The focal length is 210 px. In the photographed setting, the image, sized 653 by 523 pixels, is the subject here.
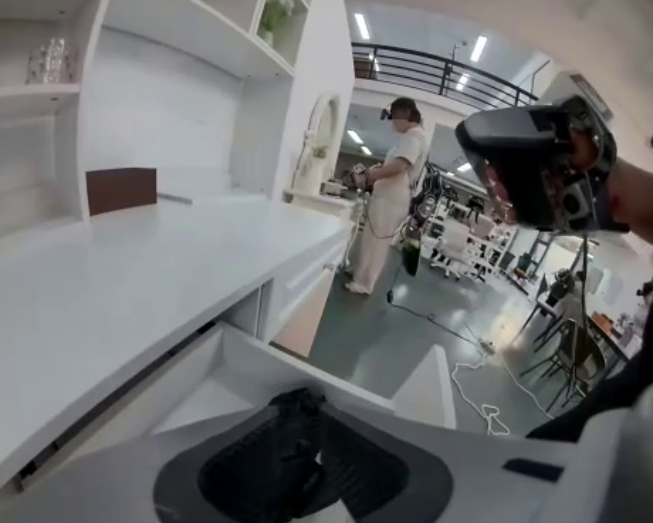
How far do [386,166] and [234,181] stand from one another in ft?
3.54

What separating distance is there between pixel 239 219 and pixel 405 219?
1.47 metres

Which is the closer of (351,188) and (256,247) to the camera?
(256,247)

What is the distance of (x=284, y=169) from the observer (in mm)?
1368

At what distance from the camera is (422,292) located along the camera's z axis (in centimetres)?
290.9

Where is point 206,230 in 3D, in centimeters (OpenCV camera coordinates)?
(-21.8, -6.2, 35.8)

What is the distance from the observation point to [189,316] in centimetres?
15.8

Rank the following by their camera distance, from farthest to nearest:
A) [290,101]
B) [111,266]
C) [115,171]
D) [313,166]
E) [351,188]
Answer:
[351,188]
[313,166]
[290,101]
[115,171]
[111,266]

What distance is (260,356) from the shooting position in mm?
294

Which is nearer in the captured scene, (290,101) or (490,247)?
(290,101)

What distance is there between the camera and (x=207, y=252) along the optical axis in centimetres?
27.9

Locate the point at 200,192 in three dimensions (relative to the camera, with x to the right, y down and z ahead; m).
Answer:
(-0.421, -0.251, 0.655)

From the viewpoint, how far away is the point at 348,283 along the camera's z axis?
89.05 inches

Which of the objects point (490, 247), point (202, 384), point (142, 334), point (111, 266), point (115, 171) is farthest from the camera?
point (490, 247)

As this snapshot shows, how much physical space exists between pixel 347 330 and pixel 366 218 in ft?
3.10

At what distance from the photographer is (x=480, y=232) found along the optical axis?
4.07 meters

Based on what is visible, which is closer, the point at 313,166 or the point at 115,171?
the point at 115,171

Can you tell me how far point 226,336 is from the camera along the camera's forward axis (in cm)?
30.8

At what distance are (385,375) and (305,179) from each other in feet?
4.78

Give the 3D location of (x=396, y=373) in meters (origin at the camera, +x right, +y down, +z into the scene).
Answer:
(0.516, 0.765, 1.364)

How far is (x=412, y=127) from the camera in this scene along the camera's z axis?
59.44 inches

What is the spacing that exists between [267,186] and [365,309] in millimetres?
1509

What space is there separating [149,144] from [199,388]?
28.27 inches
